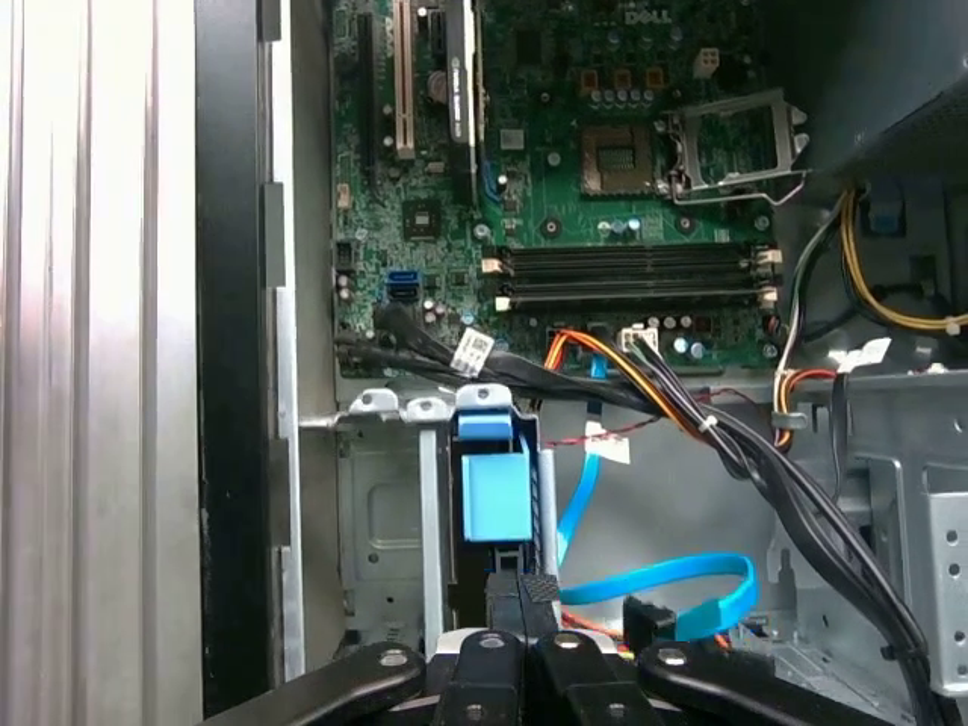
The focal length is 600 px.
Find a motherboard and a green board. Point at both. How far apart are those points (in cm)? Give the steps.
Motherboard: at (552, 165), depth ≈ 33.7 cm
Green board: at (546, 49), depth ≈ 34.3 cm
Offset across the image ≈ 7.0 cm
Depth offset = 34.3 - 33.7 = 0.6 cm
Straight-line distance = sqrt(offset across the image^2 + depth offset^2) = sqrt(7.0^2 + 0.6^2) = 7.0 cm
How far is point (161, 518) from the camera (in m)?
0.344
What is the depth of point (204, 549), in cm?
16.9
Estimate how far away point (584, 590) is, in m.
0.237
